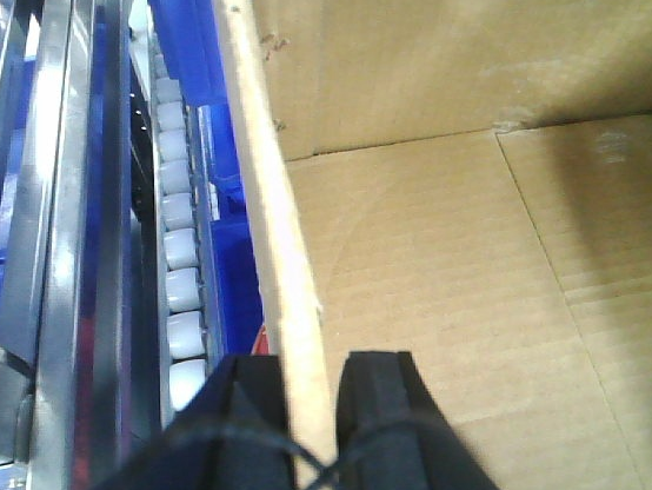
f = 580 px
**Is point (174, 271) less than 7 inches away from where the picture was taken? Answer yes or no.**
No

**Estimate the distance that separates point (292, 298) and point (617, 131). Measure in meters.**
0.338 meters

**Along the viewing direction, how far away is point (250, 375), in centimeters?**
10.2 centimeters

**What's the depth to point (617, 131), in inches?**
14.5 inches

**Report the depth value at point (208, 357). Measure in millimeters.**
414 millimeters

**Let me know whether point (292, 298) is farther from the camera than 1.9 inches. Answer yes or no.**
Yes

